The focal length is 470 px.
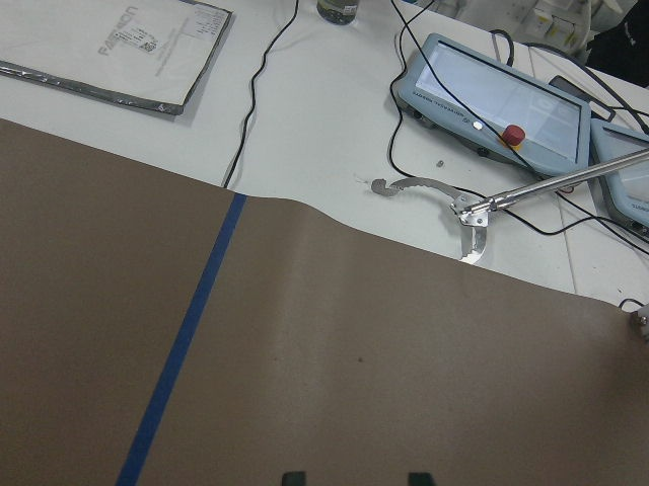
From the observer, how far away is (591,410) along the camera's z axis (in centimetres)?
35.6

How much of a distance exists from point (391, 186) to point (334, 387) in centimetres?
32.3

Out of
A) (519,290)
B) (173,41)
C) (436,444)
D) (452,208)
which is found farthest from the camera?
(173,41)

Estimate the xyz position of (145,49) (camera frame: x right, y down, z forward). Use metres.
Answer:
(-0.239, -0.262, 0.627)

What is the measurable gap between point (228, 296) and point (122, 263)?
0.08 m

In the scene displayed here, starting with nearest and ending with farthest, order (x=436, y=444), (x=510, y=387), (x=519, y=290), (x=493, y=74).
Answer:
(x=436, y=444) → (x=510, y=387) → (x=519, y=290) → (x=493, y=74)

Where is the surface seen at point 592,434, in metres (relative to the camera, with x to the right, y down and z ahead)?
(0.196, 0.139, 0.344)

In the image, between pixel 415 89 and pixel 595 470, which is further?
pixel 415 89

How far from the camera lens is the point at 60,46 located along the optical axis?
0.59 metres

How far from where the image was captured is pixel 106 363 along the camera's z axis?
285 mm

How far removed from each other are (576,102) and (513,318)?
21.85 inches

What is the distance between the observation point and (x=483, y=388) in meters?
0.34

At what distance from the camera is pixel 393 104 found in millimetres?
704

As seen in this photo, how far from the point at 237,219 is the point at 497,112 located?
502 millimetres

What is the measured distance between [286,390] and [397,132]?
460 millimetres

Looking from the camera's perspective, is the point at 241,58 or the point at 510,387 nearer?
the point at 510,387

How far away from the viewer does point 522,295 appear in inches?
15.94

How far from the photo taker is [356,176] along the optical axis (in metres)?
0.59

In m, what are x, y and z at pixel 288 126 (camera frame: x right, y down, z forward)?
(-0.048, -0.157, 0.617)

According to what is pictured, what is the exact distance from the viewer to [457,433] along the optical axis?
1.042 ft

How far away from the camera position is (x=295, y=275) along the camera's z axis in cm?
35.7

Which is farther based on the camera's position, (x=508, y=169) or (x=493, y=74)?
(x=493, y=74)

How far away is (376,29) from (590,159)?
0.41 meters
